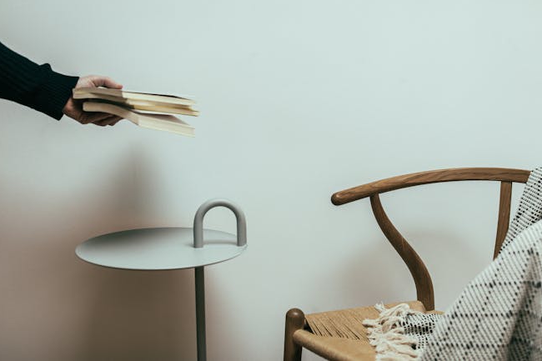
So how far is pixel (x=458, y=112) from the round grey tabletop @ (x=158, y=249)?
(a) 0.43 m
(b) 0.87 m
b
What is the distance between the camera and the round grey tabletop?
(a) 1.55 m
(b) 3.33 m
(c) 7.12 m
a
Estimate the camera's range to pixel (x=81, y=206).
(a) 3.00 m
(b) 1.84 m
b
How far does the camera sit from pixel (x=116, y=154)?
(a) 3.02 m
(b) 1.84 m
b
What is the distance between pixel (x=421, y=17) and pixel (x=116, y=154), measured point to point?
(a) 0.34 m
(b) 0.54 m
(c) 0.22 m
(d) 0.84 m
d
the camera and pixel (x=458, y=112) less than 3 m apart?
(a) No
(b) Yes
b
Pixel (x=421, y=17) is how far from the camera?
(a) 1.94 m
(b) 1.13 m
a
